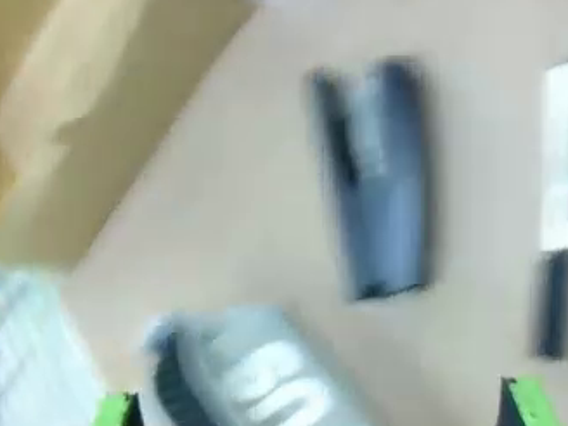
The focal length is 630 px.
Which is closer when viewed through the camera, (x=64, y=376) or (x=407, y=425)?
(x=407, y=425)

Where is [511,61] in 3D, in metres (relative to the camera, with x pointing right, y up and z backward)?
(0.111, 0.075, -0.290)

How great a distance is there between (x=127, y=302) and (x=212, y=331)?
121mm

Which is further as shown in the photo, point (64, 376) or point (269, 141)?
point (64, 376)

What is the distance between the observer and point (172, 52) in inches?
14.19

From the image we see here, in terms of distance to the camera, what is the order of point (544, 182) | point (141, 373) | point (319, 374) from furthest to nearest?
point (141, 373), point (319, 374), point (544, 182)

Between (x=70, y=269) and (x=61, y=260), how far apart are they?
0.051 ft

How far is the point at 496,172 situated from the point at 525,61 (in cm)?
5.7

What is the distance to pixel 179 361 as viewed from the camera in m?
0.29

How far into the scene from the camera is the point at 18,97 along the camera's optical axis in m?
0.51

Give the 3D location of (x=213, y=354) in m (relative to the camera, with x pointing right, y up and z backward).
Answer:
(-0.035, -0.070, -0.307)

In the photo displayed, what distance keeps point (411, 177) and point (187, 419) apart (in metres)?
0.15

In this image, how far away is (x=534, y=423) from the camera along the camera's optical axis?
115 mm

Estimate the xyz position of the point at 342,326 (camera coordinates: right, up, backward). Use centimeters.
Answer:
(3.1, -5.9, -32.7)

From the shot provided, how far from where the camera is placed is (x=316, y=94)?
0.31 meters

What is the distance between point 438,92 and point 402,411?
16.2 cm

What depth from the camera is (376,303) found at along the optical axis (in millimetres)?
318

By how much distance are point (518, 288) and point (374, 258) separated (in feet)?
0.23

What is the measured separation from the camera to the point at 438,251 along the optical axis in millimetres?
302

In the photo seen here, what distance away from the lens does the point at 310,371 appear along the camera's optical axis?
0.31m

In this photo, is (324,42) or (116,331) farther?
(116,331)

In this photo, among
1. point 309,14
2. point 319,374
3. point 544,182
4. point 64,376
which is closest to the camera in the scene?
point 544,182

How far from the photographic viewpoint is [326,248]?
337 mm
